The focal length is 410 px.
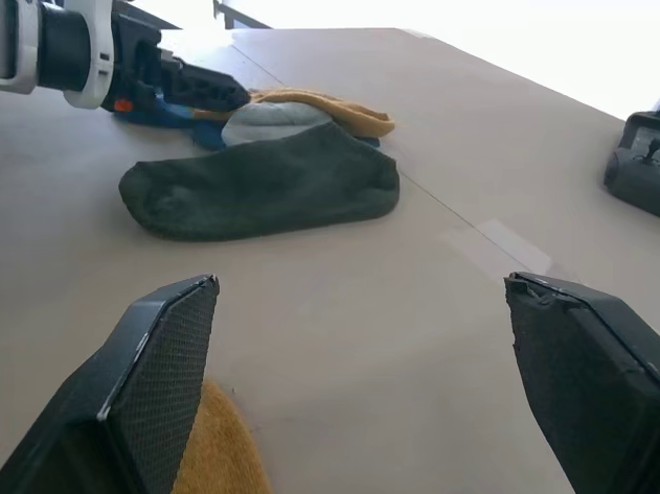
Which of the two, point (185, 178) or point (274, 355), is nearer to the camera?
point (274, 355)

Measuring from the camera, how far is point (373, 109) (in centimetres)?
44.7

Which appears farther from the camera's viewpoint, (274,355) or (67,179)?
(67,179)

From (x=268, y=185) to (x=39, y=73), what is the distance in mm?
153

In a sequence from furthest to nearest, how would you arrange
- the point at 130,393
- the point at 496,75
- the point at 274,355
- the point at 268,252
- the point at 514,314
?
1. the point at 496,75
2. the point at 268,252
3. the point at 274,355
4. the point at 514,314
5. the point at 130,393

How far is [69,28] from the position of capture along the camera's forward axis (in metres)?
0.24

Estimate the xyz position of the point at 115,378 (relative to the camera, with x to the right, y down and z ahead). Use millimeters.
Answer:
(-30, 19, 58)

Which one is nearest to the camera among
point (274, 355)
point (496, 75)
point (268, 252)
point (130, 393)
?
point (130, 393)

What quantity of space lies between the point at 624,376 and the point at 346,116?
295 mm

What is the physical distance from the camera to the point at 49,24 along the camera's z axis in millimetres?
238

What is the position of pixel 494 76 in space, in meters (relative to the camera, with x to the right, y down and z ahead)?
(0.249, -0.259, 0.626)

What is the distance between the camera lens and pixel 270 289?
8.91 inches

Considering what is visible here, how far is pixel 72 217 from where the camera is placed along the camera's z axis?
0.806 ft

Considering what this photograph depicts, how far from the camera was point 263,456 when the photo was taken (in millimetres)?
156

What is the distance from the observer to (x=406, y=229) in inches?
11.51

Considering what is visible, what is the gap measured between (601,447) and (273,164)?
0.791 ft

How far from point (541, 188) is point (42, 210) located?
0.38 meters

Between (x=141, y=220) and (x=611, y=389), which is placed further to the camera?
(x=141, y=220)

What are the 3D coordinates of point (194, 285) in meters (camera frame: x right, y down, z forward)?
(-0.029, 0.008, 0.088)

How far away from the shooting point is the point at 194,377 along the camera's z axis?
83 millimetres

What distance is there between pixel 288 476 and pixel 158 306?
110 millimetres

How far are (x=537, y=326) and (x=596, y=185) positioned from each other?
37.8 centimetres

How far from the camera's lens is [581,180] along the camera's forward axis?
0.39 meters
